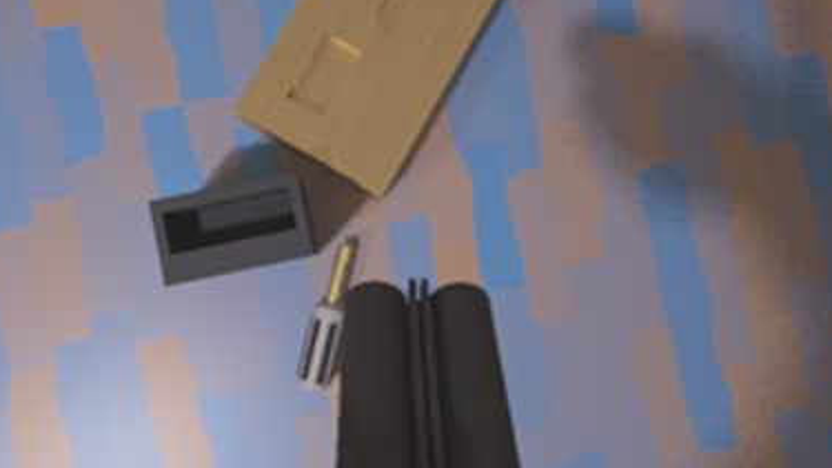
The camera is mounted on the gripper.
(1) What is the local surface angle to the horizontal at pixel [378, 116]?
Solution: about 0°
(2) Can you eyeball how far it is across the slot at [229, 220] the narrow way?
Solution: about 2.0 centimeters
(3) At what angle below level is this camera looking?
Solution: about 84°
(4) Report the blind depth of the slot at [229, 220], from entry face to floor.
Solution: about 2.7 centimeters
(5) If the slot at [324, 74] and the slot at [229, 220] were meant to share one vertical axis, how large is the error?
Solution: about 8.9 centimeters
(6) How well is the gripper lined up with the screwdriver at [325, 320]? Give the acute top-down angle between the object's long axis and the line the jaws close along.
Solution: about 77°
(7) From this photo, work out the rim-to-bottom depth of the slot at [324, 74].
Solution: about 1.0 centimeters
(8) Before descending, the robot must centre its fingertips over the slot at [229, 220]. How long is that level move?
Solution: about 7.1 centimeters
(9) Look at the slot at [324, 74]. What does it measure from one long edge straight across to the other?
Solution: about 2.2 centimeters
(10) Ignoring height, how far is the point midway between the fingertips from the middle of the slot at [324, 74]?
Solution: about 10.7 centimeters
